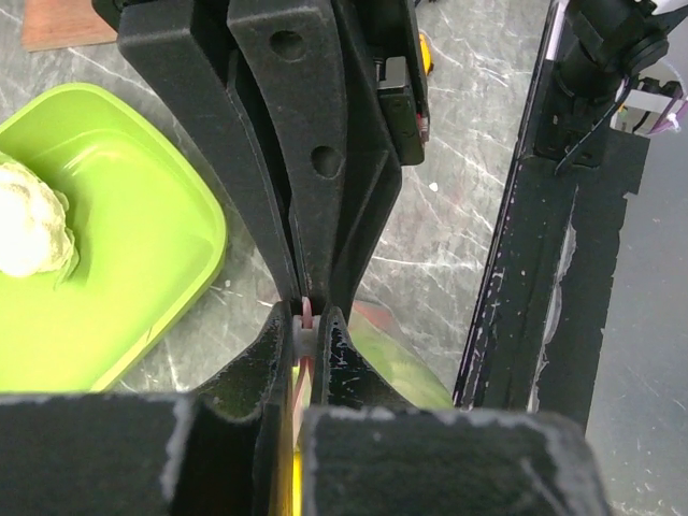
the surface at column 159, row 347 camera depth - 19 inches.
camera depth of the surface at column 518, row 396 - 18 inches.
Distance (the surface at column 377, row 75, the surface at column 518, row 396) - 16 inches.
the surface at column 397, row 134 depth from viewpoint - 6 inches.
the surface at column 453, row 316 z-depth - 19 inches.
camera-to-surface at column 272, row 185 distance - 5 inches.
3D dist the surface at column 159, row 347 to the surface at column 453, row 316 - 12 inches.
